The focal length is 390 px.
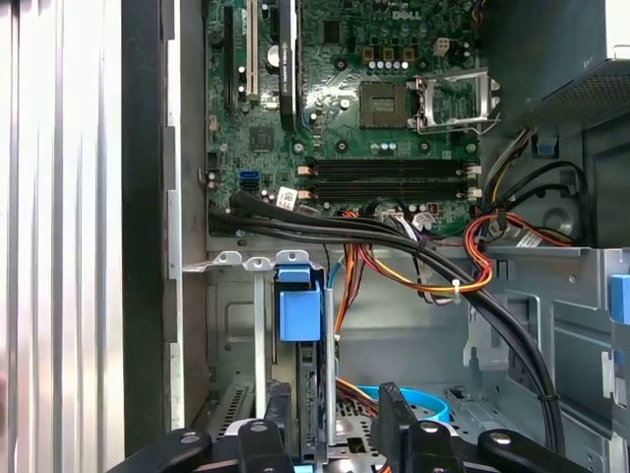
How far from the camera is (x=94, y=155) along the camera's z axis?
356 millimetres

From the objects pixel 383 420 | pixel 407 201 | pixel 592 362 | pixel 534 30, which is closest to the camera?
pixel 383 420

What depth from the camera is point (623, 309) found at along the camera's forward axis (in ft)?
0.650

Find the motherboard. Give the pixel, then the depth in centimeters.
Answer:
(373, 127), 35.1 centimeters

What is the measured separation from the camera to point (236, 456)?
0.314ft

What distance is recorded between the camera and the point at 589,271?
0.222 metres

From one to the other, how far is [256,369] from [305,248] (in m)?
0.158

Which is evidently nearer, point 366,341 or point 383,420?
point 383,420

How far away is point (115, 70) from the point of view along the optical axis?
0.358m

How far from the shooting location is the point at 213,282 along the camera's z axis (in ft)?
1.173

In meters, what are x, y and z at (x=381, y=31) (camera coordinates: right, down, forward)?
(0.061, -0.192, 0.354)

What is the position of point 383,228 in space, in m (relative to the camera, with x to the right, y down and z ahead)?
(0.051, -0.009, 0.292)

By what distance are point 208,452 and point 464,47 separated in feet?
1.256

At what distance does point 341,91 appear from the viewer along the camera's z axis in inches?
13.86

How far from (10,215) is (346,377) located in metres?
0.346

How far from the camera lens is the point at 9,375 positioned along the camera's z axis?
0.352 m

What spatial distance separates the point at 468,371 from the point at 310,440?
217mm

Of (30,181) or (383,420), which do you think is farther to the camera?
(30,181)
